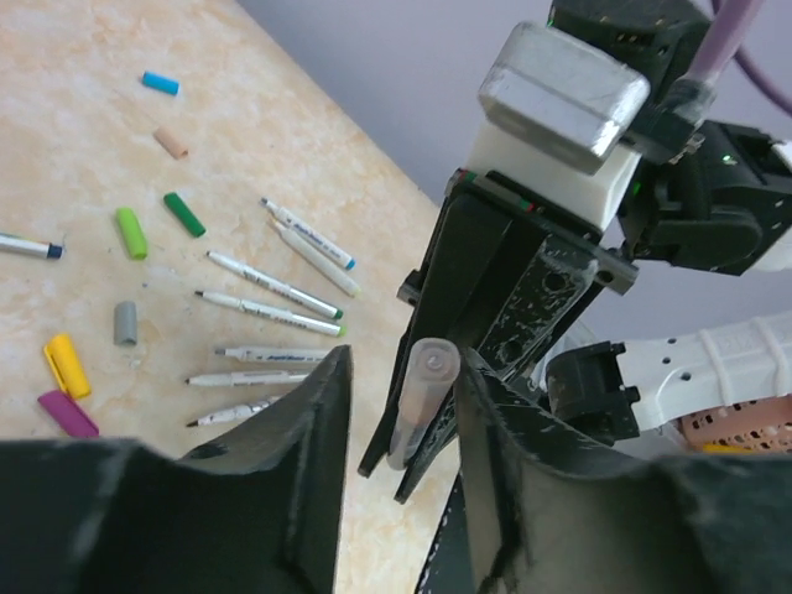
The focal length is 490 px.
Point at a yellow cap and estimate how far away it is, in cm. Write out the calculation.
Position in the image: (62, 355)
Edges: (53, 338), (78, 397)
Size in the image = √((78 - 53)² + (397 - 338)²) = 64 px
Real size ≈ 4.0 cm
Depth = focal length · real size / size in the image = 490 · 4.0 / 64 = 30.6 cm
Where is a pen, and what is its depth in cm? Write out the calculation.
Position in the image: (314, 303)
Edges: (207, 253), (341, 316)
Size in the image = √((341 - 207)² + (316 - 253)²) = 148 px
Real size ≈ 12.8 cm
Depth = focal length · real size / size in the image = 490 · 12.8 / 148 = 42.4 cm
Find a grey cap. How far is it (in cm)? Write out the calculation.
Position in the image: (125, 316)
Edges: (125, 301), (125, 345)
Size in the image = 345 - 301 = 44 px
Real size ≈ 3.1 cm
Depth = focal length · real size / size in the image = 490 · 3.1 / 44 = 34.5 cm
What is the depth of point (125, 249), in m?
0.361
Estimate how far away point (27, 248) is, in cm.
31.1
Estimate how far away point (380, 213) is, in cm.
58.7
